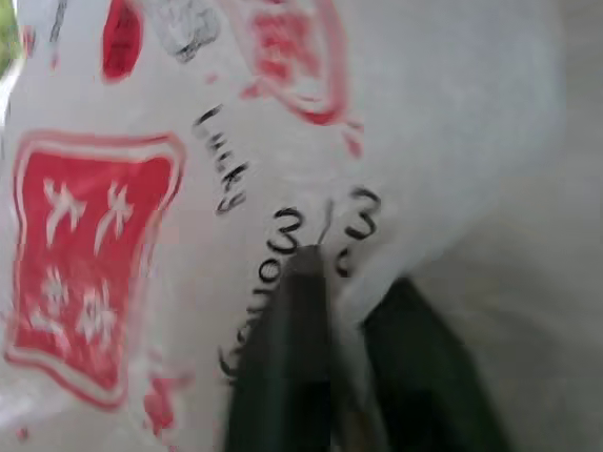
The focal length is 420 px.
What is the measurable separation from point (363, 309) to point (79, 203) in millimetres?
144

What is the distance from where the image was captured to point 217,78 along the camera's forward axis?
0.14 meters

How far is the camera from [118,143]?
0.543 ft

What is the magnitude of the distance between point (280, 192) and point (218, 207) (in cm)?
2.8

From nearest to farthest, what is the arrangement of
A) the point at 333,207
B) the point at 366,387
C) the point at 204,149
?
the point at 366,387
the point at 333,207
the point at 204,149

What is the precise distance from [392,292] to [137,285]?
0.10 metres

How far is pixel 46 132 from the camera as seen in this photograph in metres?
0.19

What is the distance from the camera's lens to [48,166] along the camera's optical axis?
18.4 centimetres

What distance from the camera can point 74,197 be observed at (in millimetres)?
173

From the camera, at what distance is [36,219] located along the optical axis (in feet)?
0.62

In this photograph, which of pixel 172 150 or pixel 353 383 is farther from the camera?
pixel 172 150

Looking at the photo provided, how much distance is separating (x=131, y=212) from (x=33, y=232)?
0.09m

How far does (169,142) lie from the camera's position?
15.2 centimetres

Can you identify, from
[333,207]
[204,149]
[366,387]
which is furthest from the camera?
[204,149]

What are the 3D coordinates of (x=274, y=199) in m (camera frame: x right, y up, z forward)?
(-0.008, 0.007, 0.116)

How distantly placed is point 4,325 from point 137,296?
0.10 metres

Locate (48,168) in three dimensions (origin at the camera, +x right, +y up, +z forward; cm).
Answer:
(-11.4, 2.6, 18.4)

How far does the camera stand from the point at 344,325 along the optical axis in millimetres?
72

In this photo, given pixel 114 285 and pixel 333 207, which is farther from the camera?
pixel 114 285

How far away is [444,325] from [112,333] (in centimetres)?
12.8

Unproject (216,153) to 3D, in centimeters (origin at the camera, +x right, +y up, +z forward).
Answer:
(-2.8, 2.4, 13.7)

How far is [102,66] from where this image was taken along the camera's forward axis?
0.592 ft

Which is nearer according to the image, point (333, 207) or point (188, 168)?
point (333, 207)
